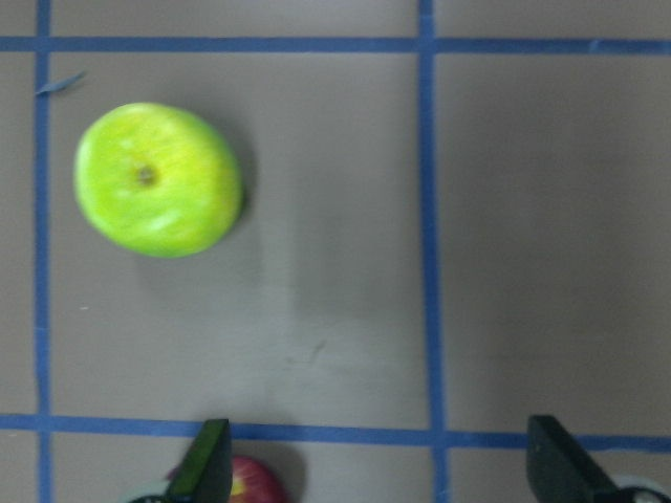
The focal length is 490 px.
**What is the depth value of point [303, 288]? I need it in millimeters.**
292 mm

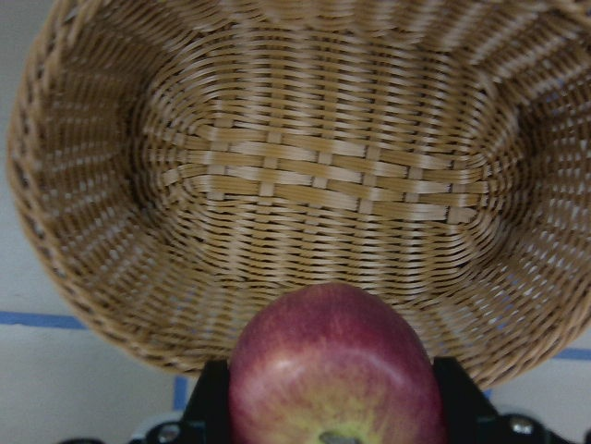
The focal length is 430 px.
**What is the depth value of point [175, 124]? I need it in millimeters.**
267 mm

